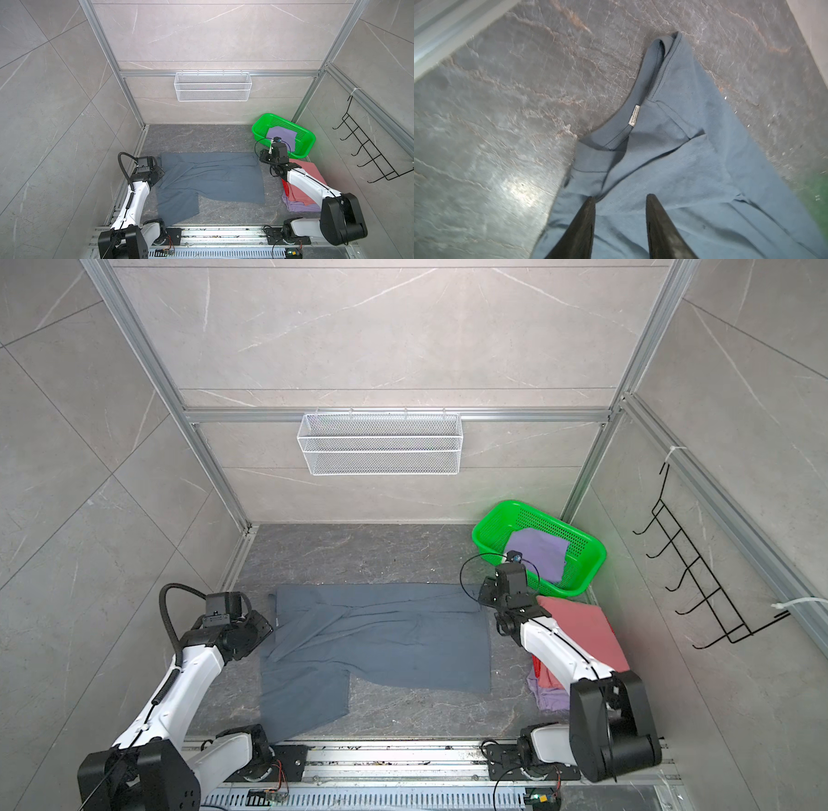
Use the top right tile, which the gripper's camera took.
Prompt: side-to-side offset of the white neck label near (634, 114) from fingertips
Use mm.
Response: right: 20 millimeters

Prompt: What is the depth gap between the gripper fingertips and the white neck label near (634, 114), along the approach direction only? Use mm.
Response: 119 millimeters

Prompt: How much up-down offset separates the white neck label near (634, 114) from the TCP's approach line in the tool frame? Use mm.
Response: up: 10 millimeters

